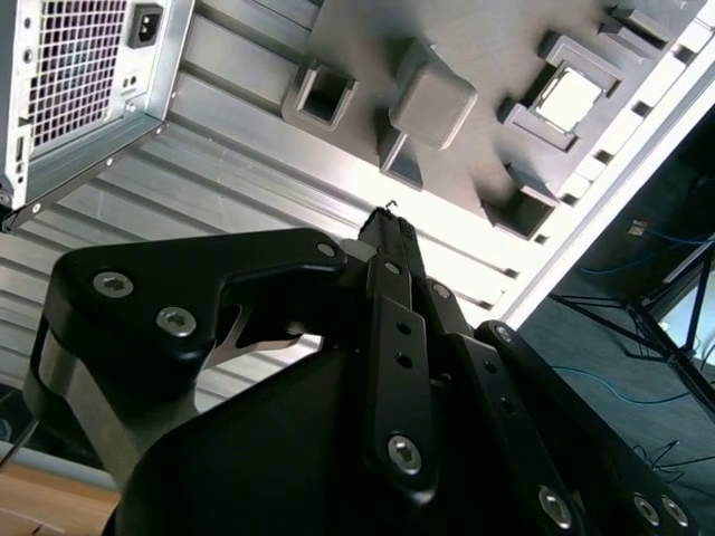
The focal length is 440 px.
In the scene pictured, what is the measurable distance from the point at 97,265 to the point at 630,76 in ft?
1.142

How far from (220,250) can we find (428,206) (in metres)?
0.286

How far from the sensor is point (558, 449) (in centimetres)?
9.3

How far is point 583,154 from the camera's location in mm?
330

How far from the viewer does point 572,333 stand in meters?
1.508

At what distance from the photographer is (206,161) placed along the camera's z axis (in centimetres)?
35.0

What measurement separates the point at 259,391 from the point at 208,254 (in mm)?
34

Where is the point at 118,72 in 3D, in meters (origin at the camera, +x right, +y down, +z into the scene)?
(-0.141, -0.115, 0.260)

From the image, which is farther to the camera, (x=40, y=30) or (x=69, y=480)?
(x=69, y=480)

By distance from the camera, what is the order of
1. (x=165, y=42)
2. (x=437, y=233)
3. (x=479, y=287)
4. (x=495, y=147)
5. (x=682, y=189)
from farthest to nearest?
(x=682, y=189), (x=479, y=287), (x=437, y=233), (x=495, y=147), (x=165, y=42)

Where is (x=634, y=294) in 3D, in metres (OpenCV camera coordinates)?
(0.899, 0.093, 1.421)

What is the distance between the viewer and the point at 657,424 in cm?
174.4

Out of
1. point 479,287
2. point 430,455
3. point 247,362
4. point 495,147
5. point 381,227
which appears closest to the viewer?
point 430,455

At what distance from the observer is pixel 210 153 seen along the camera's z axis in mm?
347

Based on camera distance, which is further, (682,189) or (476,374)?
(682,189)

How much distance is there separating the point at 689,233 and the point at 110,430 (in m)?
1.601

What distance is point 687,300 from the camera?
4.062 feet

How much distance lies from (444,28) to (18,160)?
0.252 m

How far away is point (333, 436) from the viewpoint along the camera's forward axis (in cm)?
7.0

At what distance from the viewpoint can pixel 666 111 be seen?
31.8cm

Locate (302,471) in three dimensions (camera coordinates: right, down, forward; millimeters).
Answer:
(-8, 29, 62)

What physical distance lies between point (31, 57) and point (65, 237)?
0.274m

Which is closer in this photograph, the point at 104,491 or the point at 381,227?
the point at 381,227
